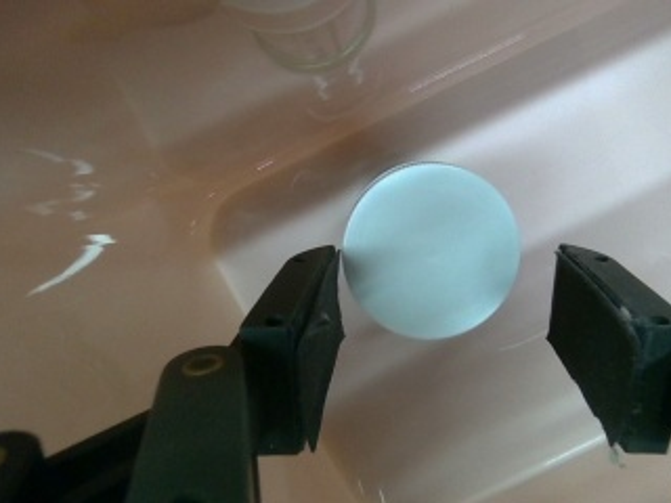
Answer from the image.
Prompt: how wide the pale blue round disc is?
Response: approximately 3.5 cm

